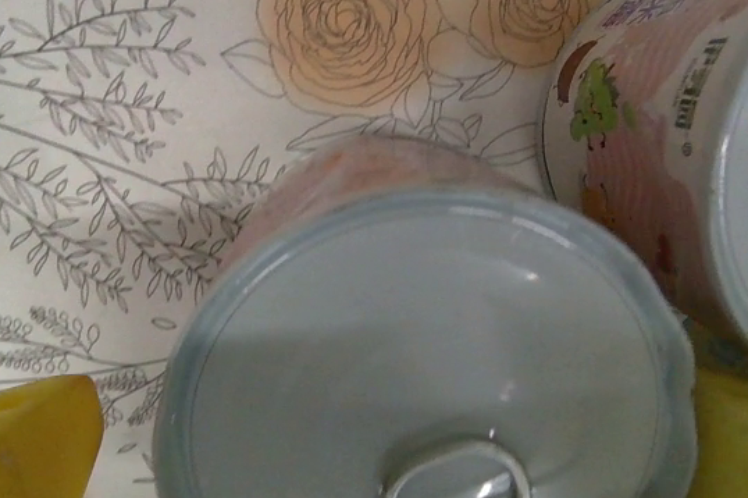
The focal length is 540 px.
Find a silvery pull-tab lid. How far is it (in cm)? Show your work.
Pixel: (463, 486)
Endpoints: (385, 485), (529, 485)
Size in the image = 529 - 385 = 144 px
True size ≈ 2.0 cm
Depth = focal length * true size / size in the image = 540 * 2.0 / 144 = 7.5 cm
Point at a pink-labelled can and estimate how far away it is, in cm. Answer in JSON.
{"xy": [670, 113], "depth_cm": 7.7}
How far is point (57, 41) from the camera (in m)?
0.117
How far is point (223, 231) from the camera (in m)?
0.128
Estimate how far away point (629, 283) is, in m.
0.071
